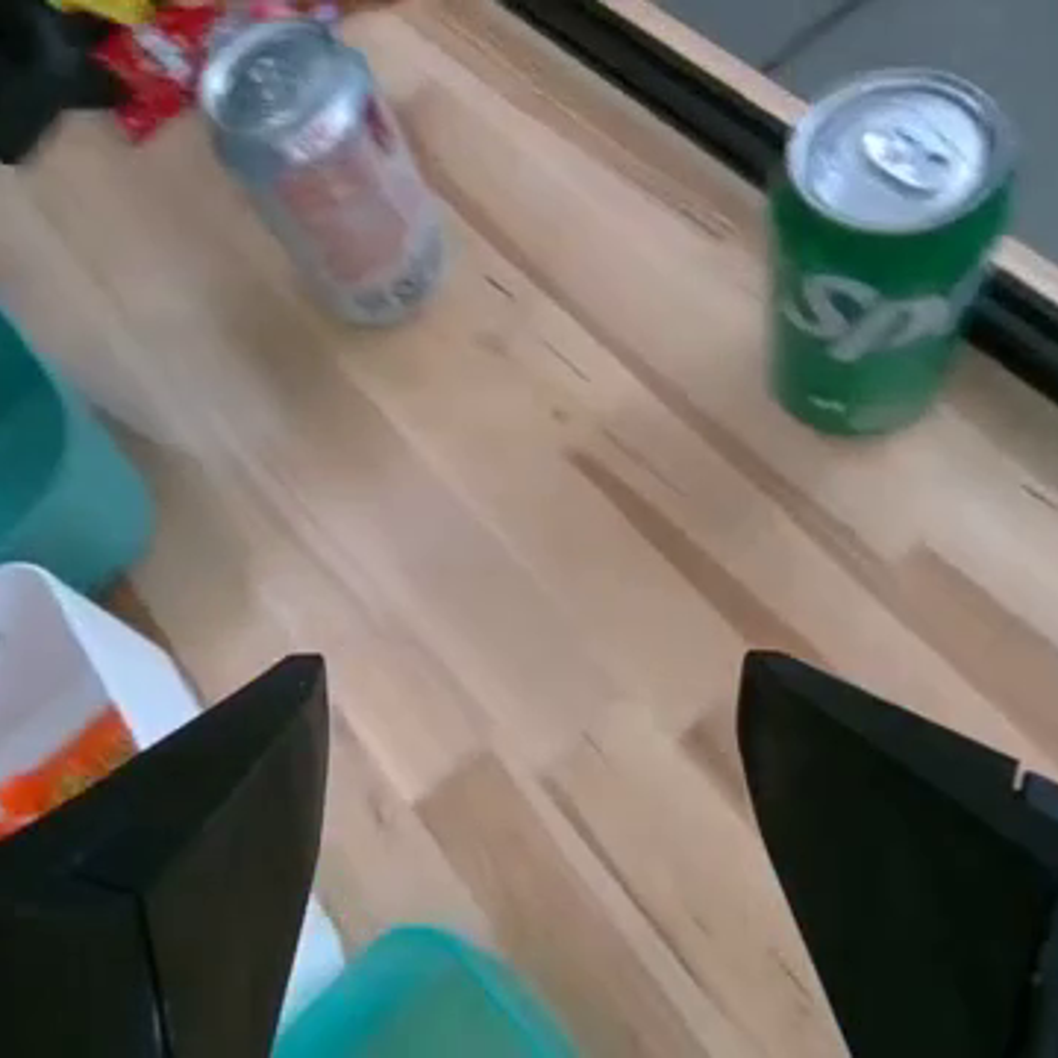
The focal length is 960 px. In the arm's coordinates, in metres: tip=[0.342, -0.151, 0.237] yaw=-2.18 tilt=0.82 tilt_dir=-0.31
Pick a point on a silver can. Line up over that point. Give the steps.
Silver can: at (330, 171)
Spot straight below the gripper: (709, 864)
Offset right in the image ≈ -0.103 m
Offset up in the image ≈ 0.232 m
Image right, in the arm's axes = (cos(yaw), sin(yaw)) = (cos(-2.18), sin(-2.18)) = (-0.572, -0.820)
Image up, in the arm's axes = (-sin(yaw), cos(yaw)) = (0.820, -0.572)
Move = offset right × image right + offset up × image up = -0.103 × (-0.572, -0.820) + 0.232 × (0.820, -0.572) = (0.249, -0.048) m
New position = tip + move = (0.342, -0.151) + (0.249, -0.048) = (0.591, -0.199) m
Length of the move = √(0.249² + (-0.048)²) = 0.254 m
Already lined up (within 0.02 m)? 0.254 ≥ 0.02, so no
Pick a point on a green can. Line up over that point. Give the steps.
Green can: at (883, 216)
Spot straight below the gripper: (709, 864)
Offset right in the image ≈ 0.070 m
Offset up in the image ≈ 0.151 m
Image right, in the arm's axes = (cos(yaw), sin(yaw)) = (cos(-2.18), sin(-2.18)) = (-0.572, -0.820)
Image up, in the arm's axes = (-sin(yaw), cos(yaw)) = (0.820, -0.572)
Move = offset right × image right + offset up × image up = 0.070 × (-0.572, -0.820) + 0.151 × (0.820, -0.572) = (0.084, -0.144) m
New position = tip + move = (0.342, -0.151) + (0.084, -0.144) = (0.426, -0.295) m
Length of the move = √(0.084² + (-0.144)²) = 0.167 m
Already lined up (within 0.02 m)? 0.167 ≥ 0.02, so no
